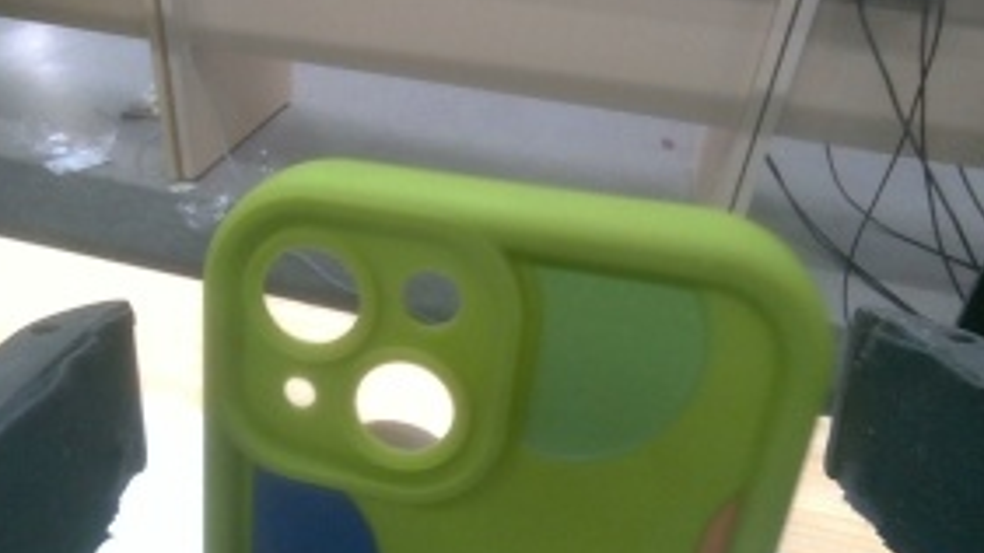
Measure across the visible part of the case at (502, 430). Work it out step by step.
Real size ≈ 7.5 cm
Edges: (208, 430), (810, 430)
Apparent size = 810 - 208 = 602 px
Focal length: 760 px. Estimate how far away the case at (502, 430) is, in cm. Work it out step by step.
Distance from the camera = focal length × real size / apparent size = 760 × 7.5 / 602 = 9.5 cm
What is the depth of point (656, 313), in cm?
9.1
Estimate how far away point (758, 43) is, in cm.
127.7
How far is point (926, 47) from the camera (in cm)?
118.0
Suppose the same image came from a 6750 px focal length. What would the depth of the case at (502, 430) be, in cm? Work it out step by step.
Distance from the camera = focal length × real size / apparent size = 6750 × 7.5 / 602 = 84.1 cm
